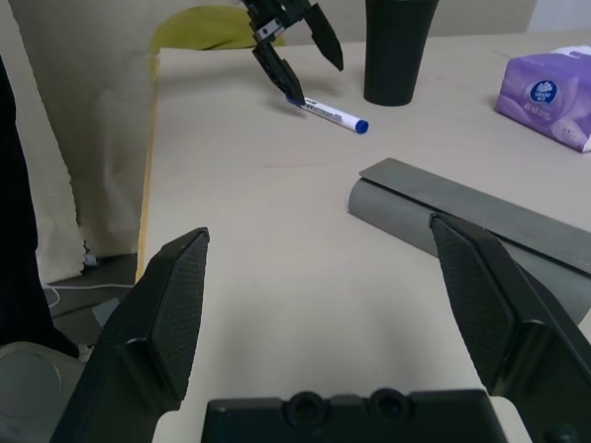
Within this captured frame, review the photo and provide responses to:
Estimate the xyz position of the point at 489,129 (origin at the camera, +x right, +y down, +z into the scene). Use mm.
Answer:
(213, -102, 425)

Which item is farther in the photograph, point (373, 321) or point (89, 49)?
point (89, 49)

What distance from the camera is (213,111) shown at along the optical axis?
46.0 centimetres

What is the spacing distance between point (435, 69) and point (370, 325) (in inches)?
20.21

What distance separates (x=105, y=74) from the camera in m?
0.999

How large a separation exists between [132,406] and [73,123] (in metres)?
1.168

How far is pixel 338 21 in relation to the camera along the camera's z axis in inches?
42.80

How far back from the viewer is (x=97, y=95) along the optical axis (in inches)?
40.30

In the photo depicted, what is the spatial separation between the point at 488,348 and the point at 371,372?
0.114 m

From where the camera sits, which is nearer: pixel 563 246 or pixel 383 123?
pixel 563 246

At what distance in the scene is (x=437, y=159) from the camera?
372mm

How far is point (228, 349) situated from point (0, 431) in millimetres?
233

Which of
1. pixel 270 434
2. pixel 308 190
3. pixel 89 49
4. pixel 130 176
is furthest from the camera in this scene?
pixel 130 176

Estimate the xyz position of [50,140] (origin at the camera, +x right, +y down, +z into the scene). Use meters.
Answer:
(-0.639, -0.211, 0.996)

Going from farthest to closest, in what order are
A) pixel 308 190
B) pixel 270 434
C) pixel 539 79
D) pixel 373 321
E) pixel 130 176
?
1. pixel 130 176
2. pixel 539 79
3. pixel 308 190
4. pixel 373 321
5. pixel 270 434

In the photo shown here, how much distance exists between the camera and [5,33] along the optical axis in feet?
2.668

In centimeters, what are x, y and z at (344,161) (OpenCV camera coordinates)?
(4.6, -5.7, 36.8)

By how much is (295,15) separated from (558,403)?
0.404 metres

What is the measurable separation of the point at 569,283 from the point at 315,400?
0.208m

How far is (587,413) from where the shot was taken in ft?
0.221

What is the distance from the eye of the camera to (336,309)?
228 millimetres

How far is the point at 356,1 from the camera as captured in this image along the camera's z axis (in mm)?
1067

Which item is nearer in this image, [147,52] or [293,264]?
[293,264]
